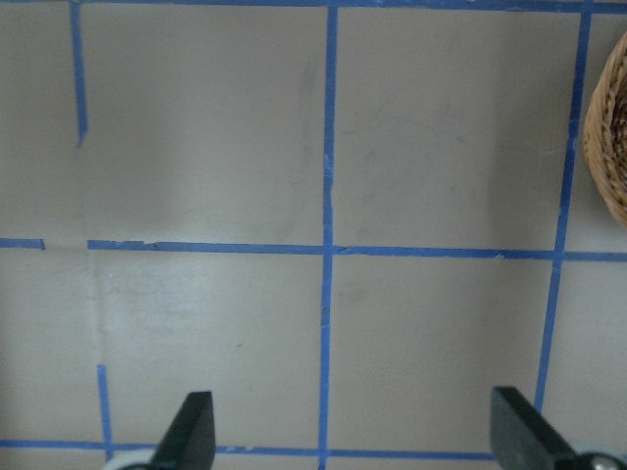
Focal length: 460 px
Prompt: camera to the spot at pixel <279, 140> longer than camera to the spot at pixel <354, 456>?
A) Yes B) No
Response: B

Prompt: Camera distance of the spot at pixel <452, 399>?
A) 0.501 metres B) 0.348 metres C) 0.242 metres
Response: A

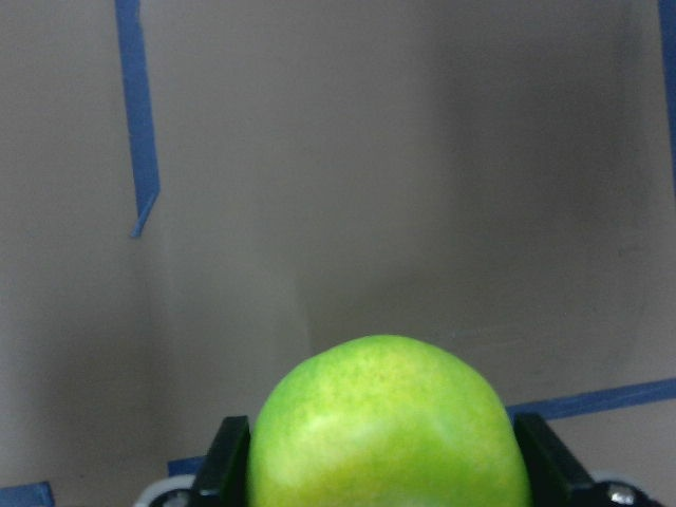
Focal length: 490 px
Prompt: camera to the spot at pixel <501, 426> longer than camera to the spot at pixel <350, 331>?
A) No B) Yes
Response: A

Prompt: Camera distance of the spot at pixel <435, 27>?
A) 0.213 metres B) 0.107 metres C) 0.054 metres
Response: A

